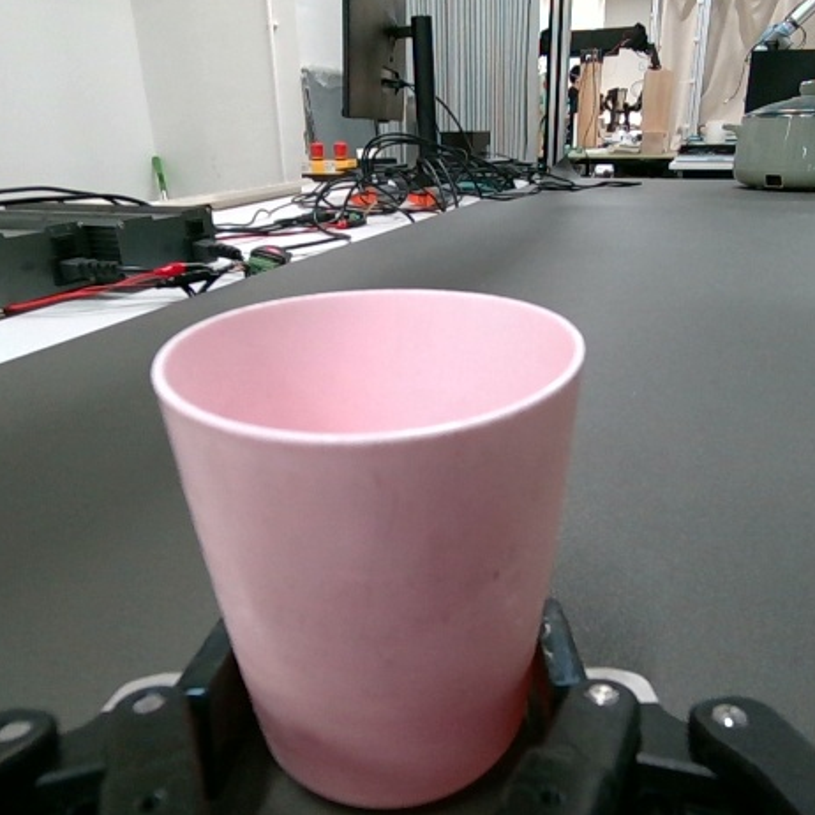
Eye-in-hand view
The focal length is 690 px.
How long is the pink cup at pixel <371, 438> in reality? 97 millimetres
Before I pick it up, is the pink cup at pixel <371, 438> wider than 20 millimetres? Yes
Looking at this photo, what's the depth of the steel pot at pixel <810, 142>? 1228 millimetres
